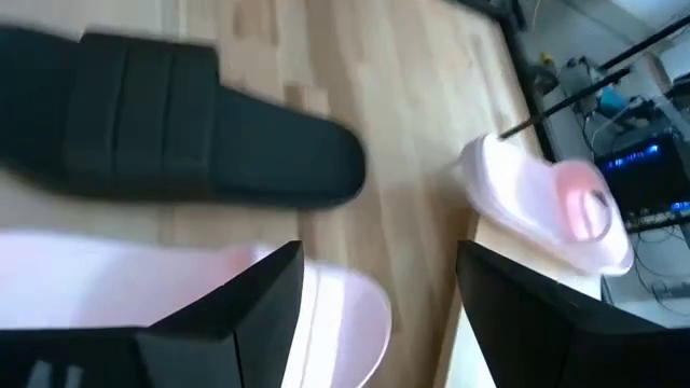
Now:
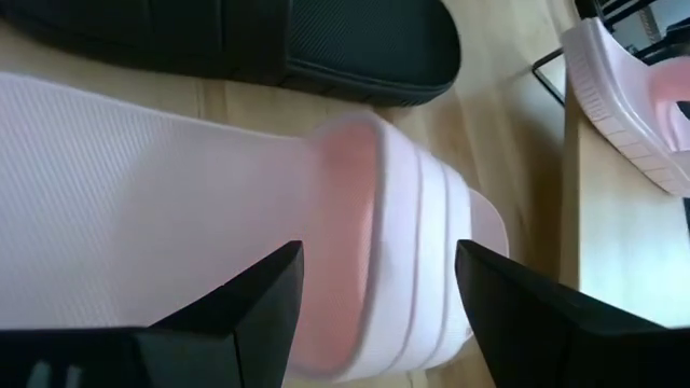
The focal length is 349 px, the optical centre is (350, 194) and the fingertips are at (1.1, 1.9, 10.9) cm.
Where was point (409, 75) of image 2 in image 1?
[320, 189]
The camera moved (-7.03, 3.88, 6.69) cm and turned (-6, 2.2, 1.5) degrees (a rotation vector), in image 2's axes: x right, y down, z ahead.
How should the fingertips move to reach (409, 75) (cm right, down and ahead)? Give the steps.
In image 1: (320, 189)
Lens distortion: small
Without the rotation = (320, 189) rotated by (6, -2.2, -1.5) degrees = (306, 153)
Parallax in x = 306 - 409 = -103 px
Pixels from centre = 306 - 350 = -44 px
Depth = (focal length * move right - pixels from centre * move ahead) / parallax = (349 * (-7.03) - (-44) * 6.69) / (-103) = (-2453.47 - (-294.36)) / (-103) = -2159.11 / (-103) = 21.0 cm
Right of the camera = (x - centre x) * depth / focal length = (409 - 350) * 21.0 / 349 = 3.6 cm
Down from the camera = (y - centre y) * depth / focal length = (75 - 194) * 21.0 / 349 = -7.2 cm
From the fingertips = (right, down, depth) - fingertips = (3.6, -7.2, 21.0) - (1.1, 1.9, 10.9) = (2.5, -9.1, 10.1) cm
If I closed now, would that point be between the fingertips? no
